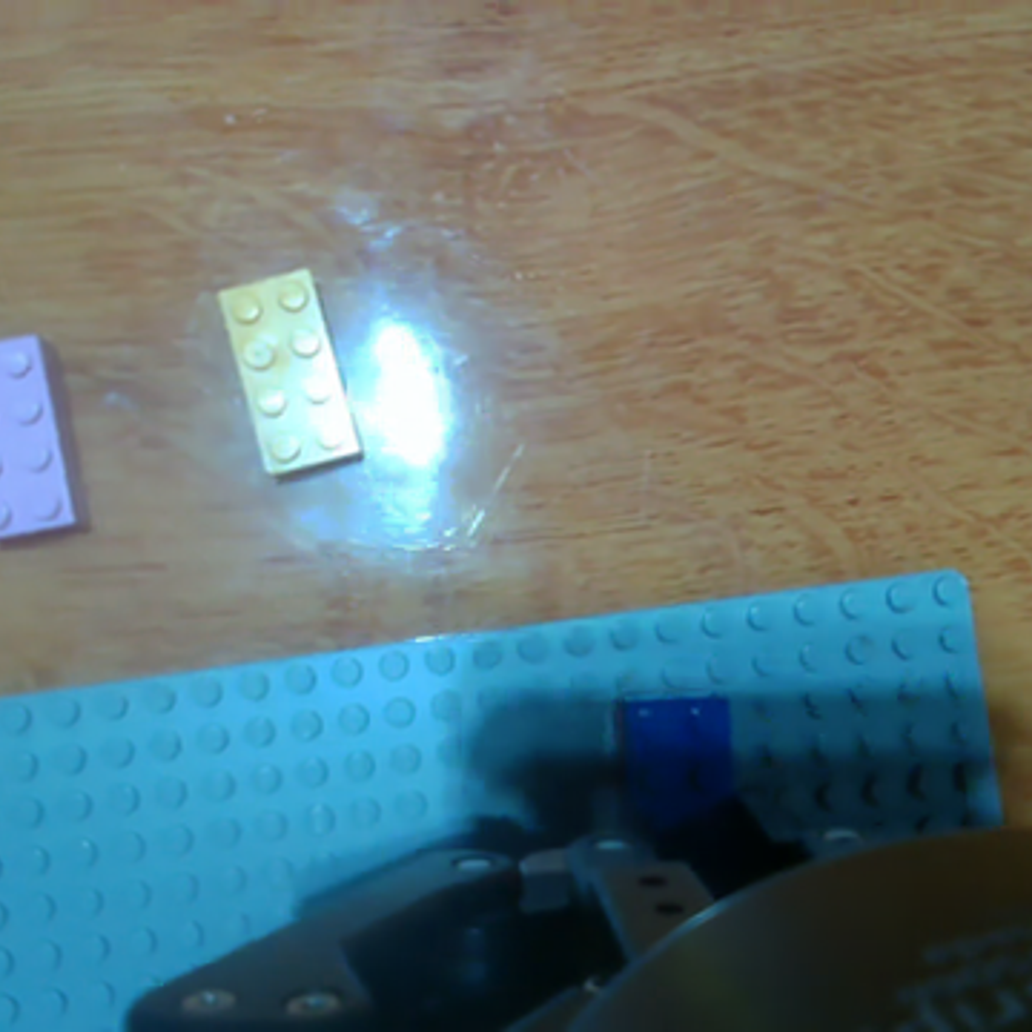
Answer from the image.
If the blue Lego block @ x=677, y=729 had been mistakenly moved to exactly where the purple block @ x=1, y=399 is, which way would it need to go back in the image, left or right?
Right.

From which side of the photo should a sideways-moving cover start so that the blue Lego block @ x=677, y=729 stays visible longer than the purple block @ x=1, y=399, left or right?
Left.

